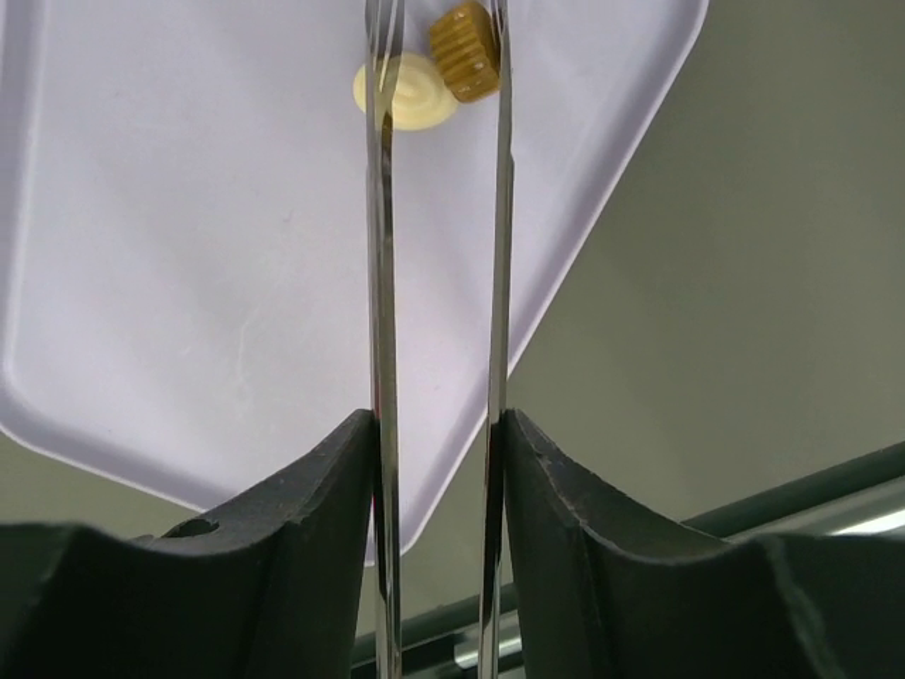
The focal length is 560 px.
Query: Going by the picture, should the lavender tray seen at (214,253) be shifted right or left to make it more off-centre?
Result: left
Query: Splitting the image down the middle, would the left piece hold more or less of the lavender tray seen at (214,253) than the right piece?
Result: more
